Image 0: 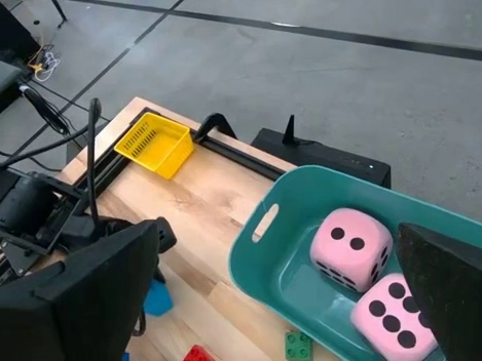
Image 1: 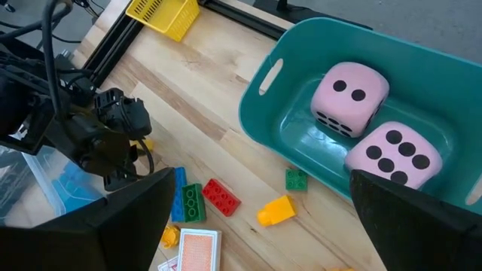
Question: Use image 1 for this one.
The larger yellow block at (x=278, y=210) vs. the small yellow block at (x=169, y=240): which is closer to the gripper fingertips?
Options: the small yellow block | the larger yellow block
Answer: the larger yellow block

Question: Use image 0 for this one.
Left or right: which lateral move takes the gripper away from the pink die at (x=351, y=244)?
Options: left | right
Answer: left

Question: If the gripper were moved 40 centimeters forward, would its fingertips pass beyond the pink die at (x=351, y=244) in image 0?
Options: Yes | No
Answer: Yes

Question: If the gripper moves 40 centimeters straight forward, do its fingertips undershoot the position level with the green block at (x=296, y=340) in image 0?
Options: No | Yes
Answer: No

